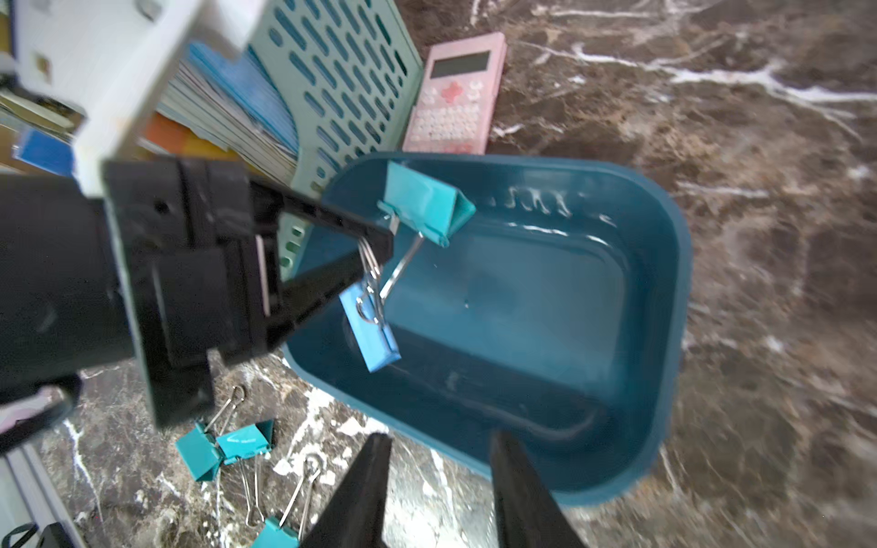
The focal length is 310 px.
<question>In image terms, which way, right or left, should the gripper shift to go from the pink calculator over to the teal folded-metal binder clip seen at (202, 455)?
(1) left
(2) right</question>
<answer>1</answer>
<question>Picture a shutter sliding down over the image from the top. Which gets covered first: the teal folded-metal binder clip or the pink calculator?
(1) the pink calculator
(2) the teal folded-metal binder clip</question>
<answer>1</answer>
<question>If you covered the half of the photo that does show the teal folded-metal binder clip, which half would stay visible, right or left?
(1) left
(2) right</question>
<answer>2</answer>
